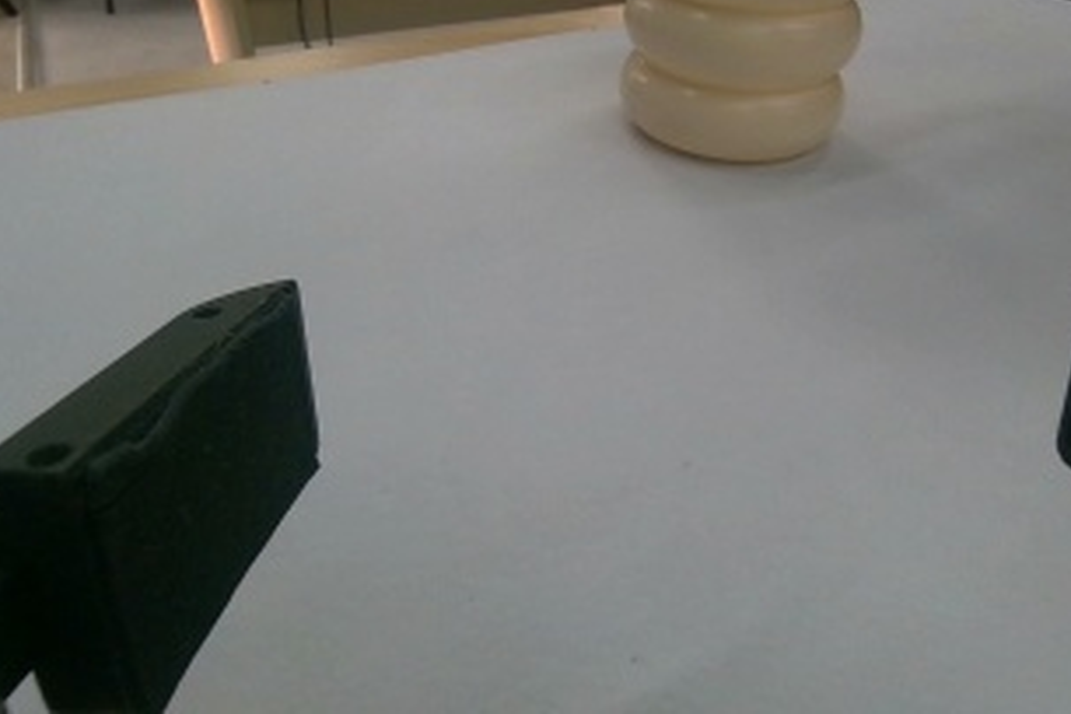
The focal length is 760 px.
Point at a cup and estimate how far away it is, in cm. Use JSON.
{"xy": [750, 26], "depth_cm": 29.7}
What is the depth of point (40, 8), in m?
2.650
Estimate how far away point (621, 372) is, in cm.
22.1
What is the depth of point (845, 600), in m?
0.165
